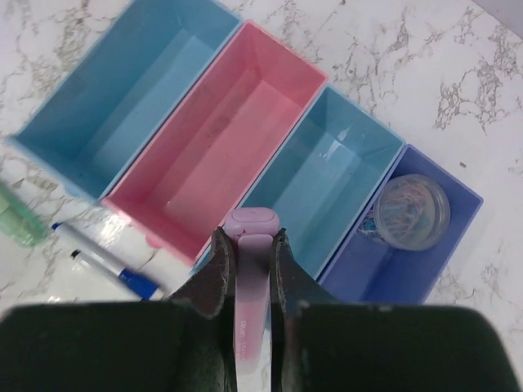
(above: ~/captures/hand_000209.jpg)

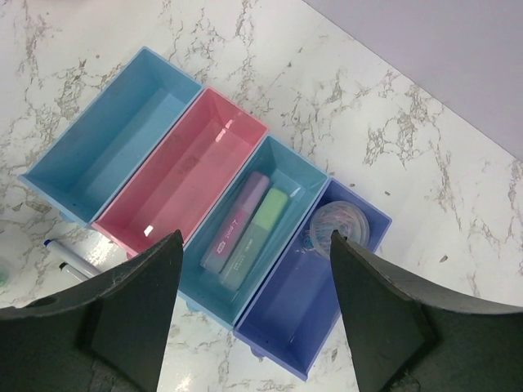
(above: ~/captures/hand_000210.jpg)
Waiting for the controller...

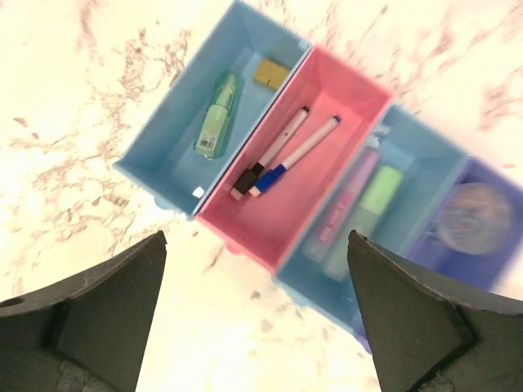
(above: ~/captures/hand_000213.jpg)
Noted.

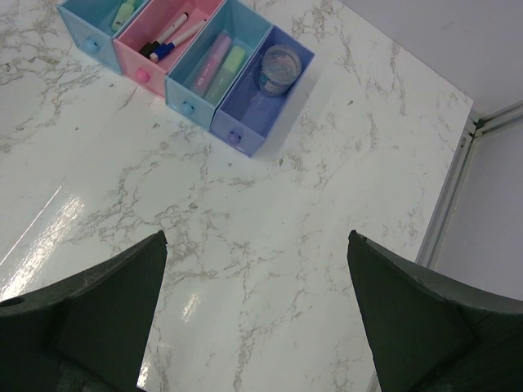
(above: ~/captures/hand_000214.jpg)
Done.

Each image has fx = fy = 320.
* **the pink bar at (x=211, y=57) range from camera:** 47.9 cm
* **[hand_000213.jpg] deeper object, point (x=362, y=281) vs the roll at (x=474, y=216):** the roll at (x=474, y=216)
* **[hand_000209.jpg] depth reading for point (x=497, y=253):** 31.0 cm
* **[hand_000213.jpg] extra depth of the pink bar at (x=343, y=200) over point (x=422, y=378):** 21.5 cm
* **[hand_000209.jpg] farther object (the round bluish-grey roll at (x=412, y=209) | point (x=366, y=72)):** point (x=366, y=72)
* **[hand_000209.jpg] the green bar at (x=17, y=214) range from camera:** 26.6 cm
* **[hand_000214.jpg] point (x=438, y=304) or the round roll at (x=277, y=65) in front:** point (x=438, y=304)
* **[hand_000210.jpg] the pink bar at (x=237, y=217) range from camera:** 34.1 cm
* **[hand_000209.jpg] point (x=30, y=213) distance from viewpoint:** 27.2 cm
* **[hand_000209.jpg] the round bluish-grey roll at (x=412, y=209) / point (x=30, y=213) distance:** 32.0 cm
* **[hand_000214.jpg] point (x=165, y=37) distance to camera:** 48.0 cm
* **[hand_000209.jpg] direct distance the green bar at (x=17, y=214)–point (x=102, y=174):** 7.5 cm
